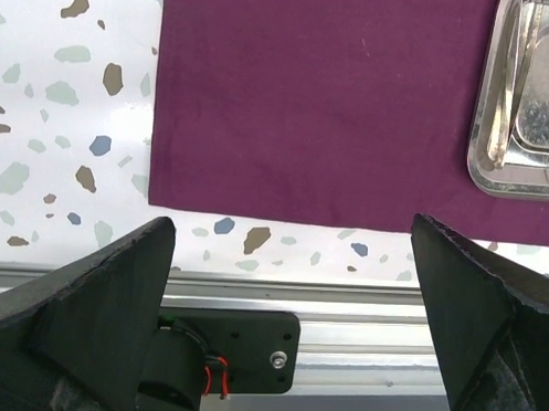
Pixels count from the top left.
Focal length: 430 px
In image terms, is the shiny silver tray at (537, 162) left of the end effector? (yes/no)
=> No.
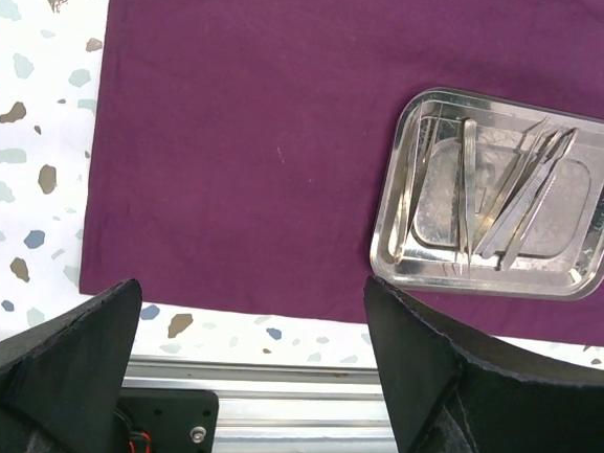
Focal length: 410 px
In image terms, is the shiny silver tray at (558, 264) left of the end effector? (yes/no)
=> No.
